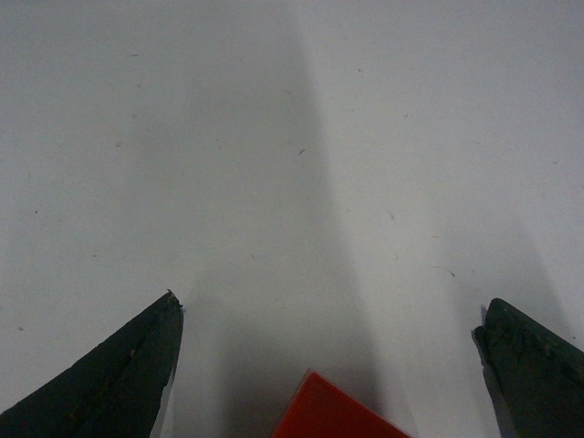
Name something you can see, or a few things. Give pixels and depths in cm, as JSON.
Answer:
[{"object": "magnetic block", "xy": [336, 411], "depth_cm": 7.4}]

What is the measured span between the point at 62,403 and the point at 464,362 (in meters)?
0.094

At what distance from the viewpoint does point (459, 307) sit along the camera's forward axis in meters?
0.106

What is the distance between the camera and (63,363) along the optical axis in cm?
9.7

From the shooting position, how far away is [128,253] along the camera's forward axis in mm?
109

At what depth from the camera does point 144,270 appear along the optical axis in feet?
0.353

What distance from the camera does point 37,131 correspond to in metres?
0.127

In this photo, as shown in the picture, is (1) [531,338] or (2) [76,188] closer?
(1) [531,338]

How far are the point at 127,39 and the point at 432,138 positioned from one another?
0.410ft

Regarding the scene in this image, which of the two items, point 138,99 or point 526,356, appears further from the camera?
point 138,99

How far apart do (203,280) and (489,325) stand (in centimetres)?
8.0

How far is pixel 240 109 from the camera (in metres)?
0.136

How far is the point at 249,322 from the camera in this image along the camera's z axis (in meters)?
0.102

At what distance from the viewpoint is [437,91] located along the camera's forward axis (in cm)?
14.3

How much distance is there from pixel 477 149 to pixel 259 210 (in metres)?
0.081

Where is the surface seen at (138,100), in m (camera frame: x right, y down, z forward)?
(-0.059, -0.047, 0.135)

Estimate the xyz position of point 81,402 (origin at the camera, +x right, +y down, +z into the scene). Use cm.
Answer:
(-3.8, 3.1, 6.3)

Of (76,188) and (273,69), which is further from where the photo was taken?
(273,69)
